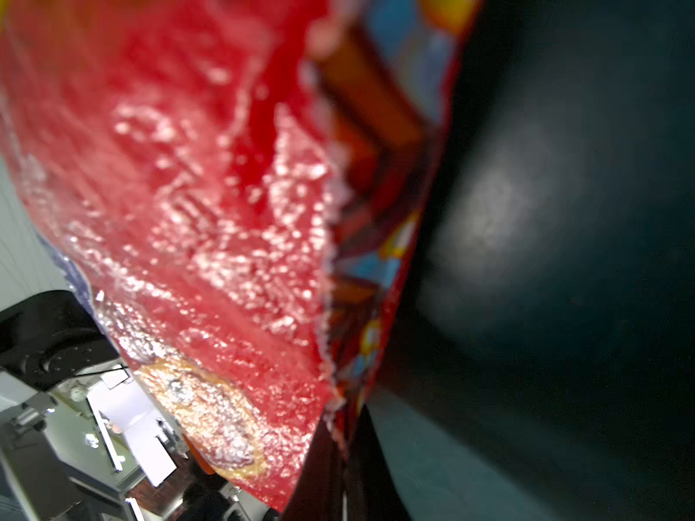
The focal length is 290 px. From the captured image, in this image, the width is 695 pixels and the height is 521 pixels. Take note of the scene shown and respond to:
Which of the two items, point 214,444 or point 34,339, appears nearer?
point 214,444

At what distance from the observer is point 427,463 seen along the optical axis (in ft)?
0.357

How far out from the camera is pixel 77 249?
3.06 inches

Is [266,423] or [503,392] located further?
[266,423]

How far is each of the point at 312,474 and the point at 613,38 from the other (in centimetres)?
8.4

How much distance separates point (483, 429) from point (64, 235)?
124 mm

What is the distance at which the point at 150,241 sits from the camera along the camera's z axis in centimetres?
6.2

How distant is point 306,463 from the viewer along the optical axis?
0.226 feet

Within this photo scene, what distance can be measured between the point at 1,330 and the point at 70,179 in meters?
0.327

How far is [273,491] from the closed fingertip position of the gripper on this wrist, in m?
0.051

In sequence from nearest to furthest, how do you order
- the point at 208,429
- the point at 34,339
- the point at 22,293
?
the point at 208,429 < the point at 34,339 < the point at 22,293

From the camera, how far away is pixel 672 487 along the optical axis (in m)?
0.054

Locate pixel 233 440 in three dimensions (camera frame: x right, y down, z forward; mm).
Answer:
(-43, 63, 110)

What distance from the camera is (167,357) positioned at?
9.9 cm

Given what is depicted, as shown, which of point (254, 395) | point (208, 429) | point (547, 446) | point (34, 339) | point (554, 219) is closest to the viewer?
point (554, 219)

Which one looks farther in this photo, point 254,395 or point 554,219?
point 254,395

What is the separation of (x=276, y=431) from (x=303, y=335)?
49mm

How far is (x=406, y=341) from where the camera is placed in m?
0.086

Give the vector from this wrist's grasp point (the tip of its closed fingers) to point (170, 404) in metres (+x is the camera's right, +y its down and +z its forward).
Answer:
(-0.070, 0.006, 0.022)

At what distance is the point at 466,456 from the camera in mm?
91

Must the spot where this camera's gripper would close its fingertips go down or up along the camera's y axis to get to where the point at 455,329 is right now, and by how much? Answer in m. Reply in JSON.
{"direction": "up", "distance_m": 0.034}

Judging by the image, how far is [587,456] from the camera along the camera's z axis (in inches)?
2.47

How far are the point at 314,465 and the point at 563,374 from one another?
5.5 cm

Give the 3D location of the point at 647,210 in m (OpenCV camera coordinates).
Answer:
(0.039, -0.006, 0.039)

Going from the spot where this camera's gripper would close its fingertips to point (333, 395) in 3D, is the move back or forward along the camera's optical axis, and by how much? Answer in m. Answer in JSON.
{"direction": "back", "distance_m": 0.024}

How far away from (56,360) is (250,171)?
14.05 inches

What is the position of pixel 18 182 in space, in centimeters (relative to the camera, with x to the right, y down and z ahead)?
(-8.8, -1.9, 7.4)
